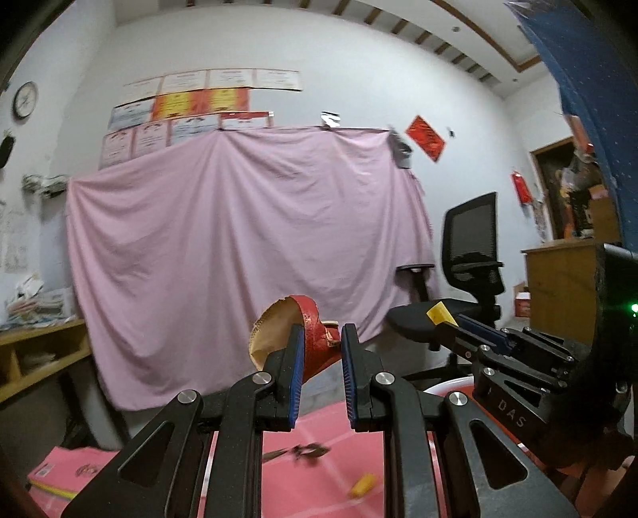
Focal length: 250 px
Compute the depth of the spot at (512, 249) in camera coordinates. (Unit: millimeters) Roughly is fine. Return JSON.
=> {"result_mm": 1900}
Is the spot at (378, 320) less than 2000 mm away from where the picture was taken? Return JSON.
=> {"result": true}
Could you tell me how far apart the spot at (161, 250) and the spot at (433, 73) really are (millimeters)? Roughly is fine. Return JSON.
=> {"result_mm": 2897}
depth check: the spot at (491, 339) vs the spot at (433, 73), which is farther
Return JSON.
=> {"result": "spot at (433, 73)"}
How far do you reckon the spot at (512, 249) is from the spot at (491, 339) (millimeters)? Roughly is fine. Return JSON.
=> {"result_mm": 2553}
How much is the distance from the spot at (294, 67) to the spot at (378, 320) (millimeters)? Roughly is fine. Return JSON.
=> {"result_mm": 1639}
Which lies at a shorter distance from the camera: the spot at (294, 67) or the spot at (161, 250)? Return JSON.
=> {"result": "spot at (161, 250)"}
